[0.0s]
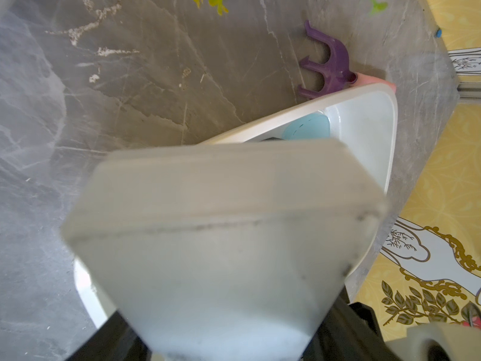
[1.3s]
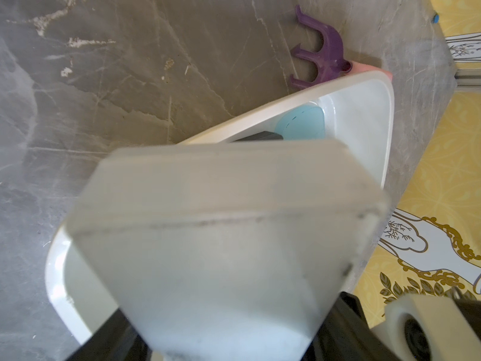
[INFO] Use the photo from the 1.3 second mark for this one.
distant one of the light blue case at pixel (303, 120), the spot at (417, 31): The spot at (417, 31).
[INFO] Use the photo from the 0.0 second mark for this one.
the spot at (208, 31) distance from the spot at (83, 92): 118 mm.
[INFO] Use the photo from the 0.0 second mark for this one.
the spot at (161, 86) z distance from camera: 178 mm.
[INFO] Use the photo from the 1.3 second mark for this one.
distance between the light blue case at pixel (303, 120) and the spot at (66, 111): 235 mm.
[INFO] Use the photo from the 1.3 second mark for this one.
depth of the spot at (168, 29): 164 mm.
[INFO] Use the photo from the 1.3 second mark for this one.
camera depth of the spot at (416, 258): 608 mm.
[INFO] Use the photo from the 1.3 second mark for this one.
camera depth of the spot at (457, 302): 105 mm.
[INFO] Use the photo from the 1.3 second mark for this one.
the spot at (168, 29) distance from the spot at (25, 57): 101 mm.
